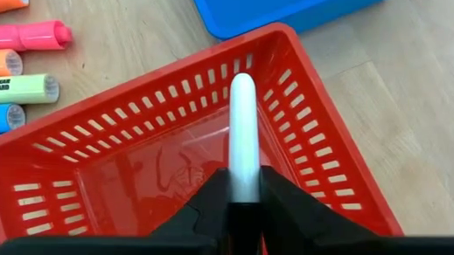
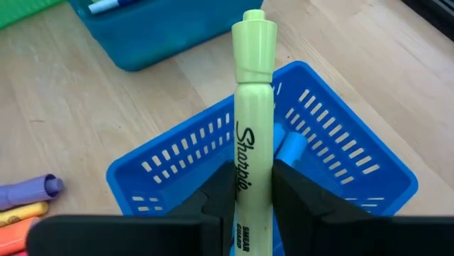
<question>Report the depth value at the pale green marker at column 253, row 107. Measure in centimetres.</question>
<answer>I'd estimate 9.3 centimeters.</answer>
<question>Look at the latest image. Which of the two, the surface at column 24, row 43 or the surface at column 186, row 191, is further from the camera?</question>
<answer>It would be the surface at column 24, row 43.</answer>
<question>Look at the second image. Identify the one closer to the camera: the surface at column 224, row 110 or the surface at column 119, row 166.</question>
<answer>It's the surface at column 119, row 166.</answer>
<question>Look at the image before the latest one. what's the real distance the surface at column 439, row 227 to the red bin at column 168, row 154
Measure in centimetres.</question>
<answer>About 16.7 centimeters.</answer>
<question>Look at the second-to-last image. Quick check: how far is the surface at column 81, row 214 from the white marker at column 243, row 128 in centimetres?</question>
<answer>roughly 11.5 centimeters</answer>
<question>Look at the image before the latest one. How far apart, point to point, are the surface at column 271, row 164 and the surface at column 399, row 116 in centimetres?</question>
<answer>Roughly 8.8 centimeters in a straight line.</answer>
